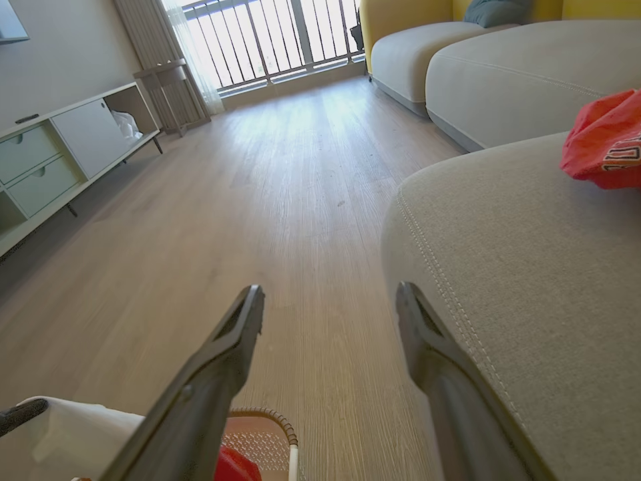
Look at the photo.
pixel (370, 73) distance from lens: 2461 mm
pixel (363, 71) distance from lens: 3106 mm
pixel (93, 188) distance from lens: 2081 mm
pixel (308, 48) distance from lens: 3131 mm
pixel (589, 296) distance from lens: 216 mm
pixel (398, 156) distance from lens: 1354 mm
